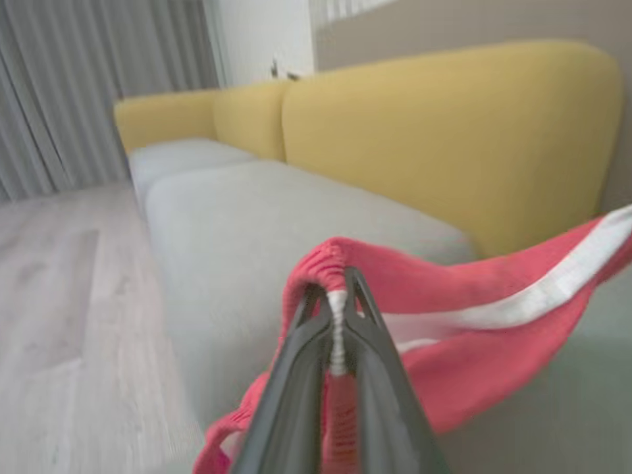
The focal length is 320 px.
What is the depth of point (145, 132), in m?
2.301
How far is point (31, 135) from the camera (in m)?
2.442
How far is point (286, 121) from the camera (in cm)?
135.5
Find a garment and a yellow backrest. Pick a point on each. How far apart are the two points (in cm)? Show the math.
Garment: at (495, 307), depth ≈ 19.7 cm
Yellow backrest: at (469, 132), depth ≈ 64.2 cm
Offset across the image ≈ 32.1 cm
Depth offset = 64.2 - 19.7 = 44.5 cm
Straight-line distance = √(offset across the image² + depth offset²) = √(32.1² + 44.5²) = 54.9 cm
